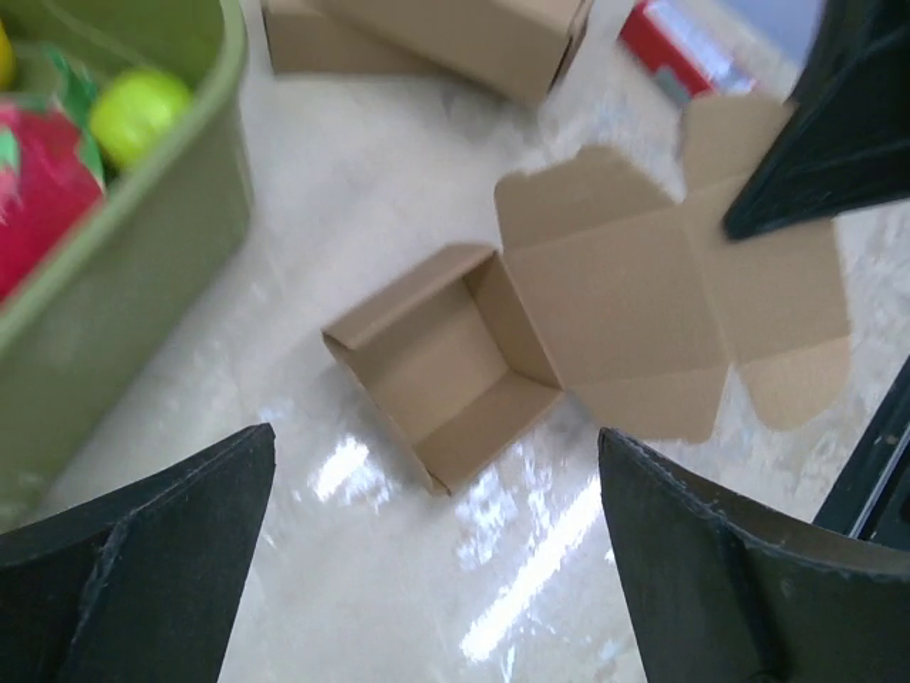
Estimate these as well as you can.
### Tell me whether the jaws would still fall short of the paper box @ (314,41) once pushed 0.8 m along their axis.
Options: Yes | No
No

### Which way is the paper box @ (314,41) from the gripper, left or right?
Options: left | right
left

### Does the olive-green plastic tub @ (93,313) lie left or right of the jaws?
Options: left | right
left

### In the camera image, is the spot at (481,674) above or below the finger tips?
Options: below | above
below

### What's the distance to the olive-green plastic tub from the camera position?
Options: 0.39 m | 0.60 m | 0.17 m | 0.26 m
0.26 m

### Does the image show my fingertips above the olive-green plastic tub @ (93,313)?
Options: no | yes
no

